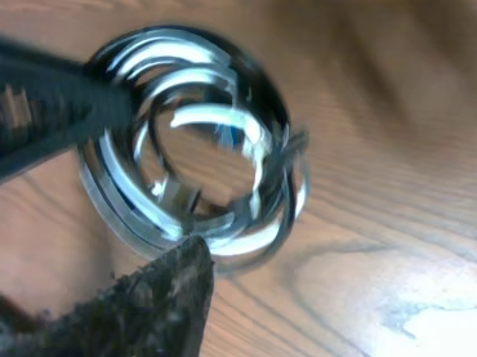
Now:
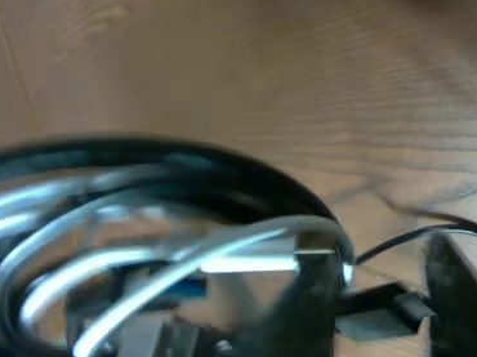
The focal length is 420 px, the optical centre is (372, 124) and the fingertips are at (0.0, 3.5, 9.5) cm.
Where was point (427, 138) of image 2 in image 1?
[341, 199]
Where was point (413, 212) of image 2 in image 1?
[308, 252]
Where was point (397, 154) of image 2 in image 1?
[316, 204]
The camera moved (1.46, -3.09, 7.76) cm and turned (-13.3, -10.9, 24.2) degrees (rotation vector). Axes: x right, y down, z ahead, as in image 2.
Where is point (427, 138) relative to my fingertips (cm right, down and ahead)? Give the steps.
In image 1: (341, 199)
Lens distortion: small
With the camera's turn undone = (341, 199) rotated by (13.3, 10.9, -24.2) degrees = (432, 93)
Parallax in y = 93 - 138 = -45 px
Pixels from centre = 93 - 124 = -31 px
Depth = (focal length * move down - pixels from centre * move ahead) / parallax = (420 * (-3.09) - (-31) * 7.76) / (-45) = (-1297.8 - (-240.56)) / (-45) = -1057.24 / (-45) = 23.5 cm
Right of the camera = (x - centre x) * depth / focal length = (427 - 372) * 23.5 / 420 = 3.1 cm
Down from the camera = (y - centre y) * depth / focal length = (138 - 124) * 23.5 / 420 = 0.8 cm
From the fingertips = (right, down, depth) - fingertips = (3.1, 0.8, 23.5) - (0.0, 3.5, 9.5) = (3.1, -2.7, 14.0) cm
If I closed now, would that point be between the fingertips? no
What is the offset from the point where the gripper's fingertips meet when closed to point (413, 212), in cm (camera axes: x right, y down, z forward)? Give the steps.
In image 1: (308, 252)
Lens distortion: small
With the camera's turn undone = (308, 252) rotated by (13.3, 10.9, -24.2) degrees = (423, 151)
Parallax in y = 151 - 212 = -61 px
Pixels from centre = 151 - 124 = 27 px
Depth = (focal length * move down - pixels from centre * move ahead) / parallax = (420 * (-3.09) - 27 * 7.76) / (-61) = (-1297.8 - 209.52) / (-61) = -1507.32 / (-61) = 24.7 cm
Right of the camera = (x - centre x) * depth / focal length = (413 - 372) * 24.7 / 420 = 2.4 cm
Down from the camera = (y - centre y) * depth / focal length = (212 - 124) * 24.7 / 420 = 5.2 cm
From the fingertips = (right, down, depth) - fingertips = (2.4, 5.2, 24.7) - (0.0, 3.5, 9.5) = (2.4, 1.7, 15.2) cm
If I closed now, would that point be between the fingertips? no
